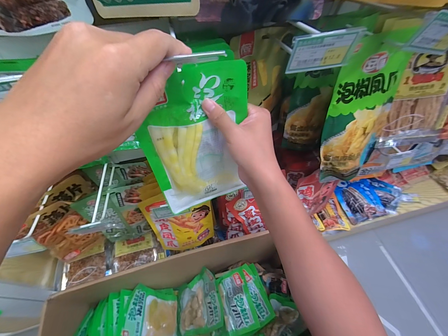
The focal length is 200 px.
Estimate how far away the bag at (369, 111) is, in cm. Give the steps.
Edges: (390, 31), (330, 180)
True span ≈ 30.1 cm
Span in the image = √((390 − 330)² + (180 − 31)²) = 161 px
Distance = focal length × true span / span in the image = 200 × 30.1 / 161 = 37.4 cm
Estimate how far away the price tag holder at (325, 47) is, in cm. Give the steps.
Edges: (285, 73), (364, 28)
True span ≈ 10.3 cm
Span in the image = √((364 − 285)² + (73 − 28)²) = 91 px
Distance = focal length × true span / span in the image = 200 × 10.3 / 91 = 22.6 cm
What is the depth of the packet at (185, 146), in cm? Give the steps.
Edges: (187, 65), (187, 208)
True span ≈ 21.6 cm
Span in the image = 208 − 65 = 143 px
Distance = focal length × true span / span in the image = 200 × 21.6 / 143 = 30.2 cm
